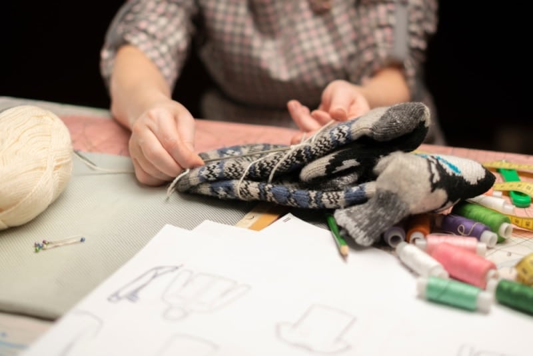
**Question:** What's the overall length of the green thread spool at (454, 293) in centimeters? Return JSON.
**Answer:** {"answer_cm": 6.2}

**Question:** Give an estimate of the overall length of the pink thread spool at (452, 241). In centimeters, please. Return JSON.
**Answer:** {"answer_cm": 6.1}

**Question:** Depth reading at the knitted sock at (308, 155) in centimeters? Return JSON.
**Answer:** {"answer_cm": 75.6}

